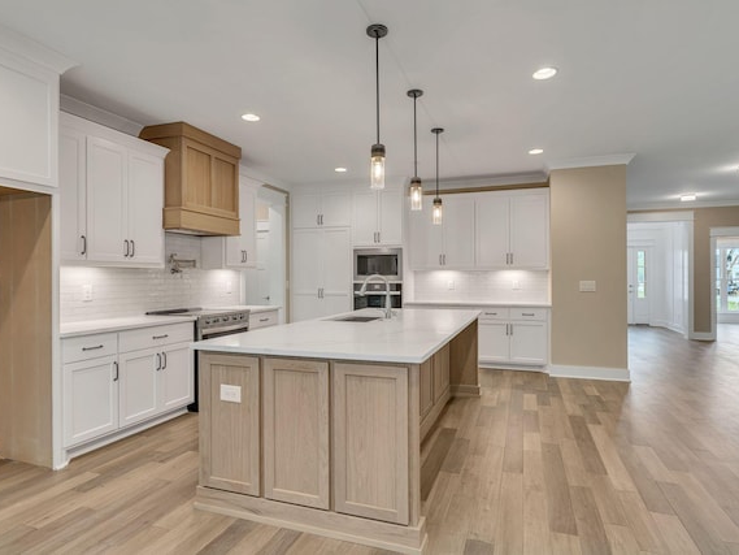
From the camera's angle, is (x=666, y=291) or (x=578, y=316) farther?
(x=666, y=291)

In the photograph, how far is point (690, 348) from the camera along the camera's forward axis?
7.33 meters

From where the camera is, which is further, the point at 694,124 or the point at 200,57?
the point at 694,124

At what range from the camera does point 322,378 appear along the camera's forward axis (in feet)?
7.18

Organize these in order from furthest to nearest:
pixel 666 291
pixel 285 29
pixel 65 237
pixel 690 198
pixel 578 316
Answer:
1. pixel 666 291
2. pixel 690 198
3. pixel 578 316
4. pixel 65 237
5. pixel 285 29

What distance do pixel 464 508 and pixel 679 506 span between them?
1.16m

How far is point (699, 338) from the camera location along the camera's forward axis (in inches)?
328

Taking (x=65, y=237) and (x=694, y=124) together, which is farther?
(x=694, y=124)

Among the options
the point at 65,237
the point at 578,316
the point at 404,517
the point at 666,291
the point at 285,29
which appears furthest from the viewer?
the point at 666,291

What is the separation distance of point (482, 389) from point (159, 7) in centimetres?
434

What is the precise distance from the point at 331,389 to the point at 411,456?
49 centimetres

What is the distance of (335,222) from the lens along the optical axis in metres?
6.49

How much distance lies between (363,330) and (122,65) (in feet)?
7.71

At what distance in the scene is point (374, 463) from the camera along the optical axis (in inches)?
82.6

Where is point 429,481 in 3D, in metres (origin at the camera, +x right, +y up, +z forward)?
(0.36, -1.24, 2.69)

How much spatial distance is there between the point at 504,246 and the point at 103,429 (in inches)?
195

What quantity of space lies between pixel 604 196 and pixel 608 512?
3919mm

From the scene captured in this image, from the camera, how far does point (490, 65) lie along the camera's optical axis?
2.94 metres

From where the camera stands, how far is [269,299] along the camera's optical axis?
23.0ft

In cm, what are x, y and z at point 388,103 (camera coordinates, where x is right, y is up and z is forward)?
(16, 141, 359)

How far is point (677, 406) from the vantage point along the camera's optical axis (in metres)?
4.14

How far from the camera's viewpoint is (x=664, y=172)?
19.3 feet

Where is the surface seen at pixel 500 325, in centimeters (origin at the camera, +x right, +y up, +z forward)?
(173, -63, 581)
